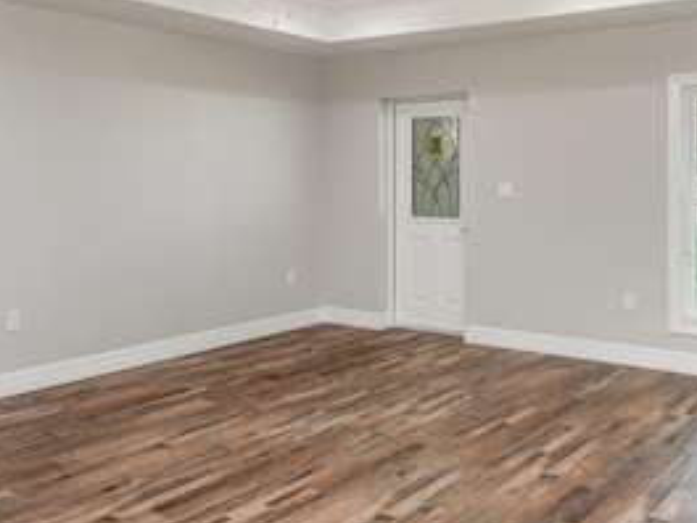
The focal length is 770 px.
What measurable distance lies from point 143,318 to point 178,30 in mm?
2148

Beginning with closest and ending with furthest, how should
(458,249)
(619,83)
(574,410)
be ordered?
(574,410)
(619,83)
(458,249)

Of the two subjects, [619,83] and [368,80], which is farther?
[368,80]

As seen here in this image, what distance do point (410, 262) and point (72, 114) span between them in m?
3.05

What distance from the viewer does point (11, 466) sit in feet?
13.3

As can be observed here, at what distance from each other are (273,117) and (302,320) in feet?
6.10

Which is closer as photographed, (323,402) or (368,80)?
(323,402)

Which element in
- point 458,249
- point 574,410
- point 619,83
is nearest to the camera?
point 574,410

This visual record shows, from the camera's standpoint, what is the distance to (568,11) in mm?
4912

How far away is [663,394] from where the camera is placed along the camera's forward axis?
474 centimetres

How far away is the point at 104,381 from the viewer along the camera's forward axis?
5564mm

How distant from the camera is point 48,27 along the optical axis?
526cm

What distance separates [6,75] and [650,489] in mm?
4469

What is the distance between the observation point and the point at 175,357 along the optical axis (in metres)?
6.18

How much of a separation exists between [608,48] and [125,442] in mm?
4061

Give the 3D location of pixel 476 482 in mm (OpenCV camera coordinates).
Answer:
(598, 982, 3553)

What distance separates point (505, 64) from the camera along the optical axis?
592 centimetres

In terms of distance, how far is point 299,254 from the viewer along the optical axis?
283 inches

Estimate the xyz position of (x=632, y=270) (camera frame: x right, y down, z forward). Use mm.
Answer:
(2082, 66, 5416)

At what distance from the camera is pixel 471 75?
6.15 metres

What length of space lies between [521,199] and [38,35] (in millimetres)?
3596

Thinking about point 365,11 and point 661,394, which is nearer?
point 661,394

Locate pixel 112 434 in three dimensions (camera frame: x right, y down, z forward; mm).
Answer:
(-1214, 890, 4446)
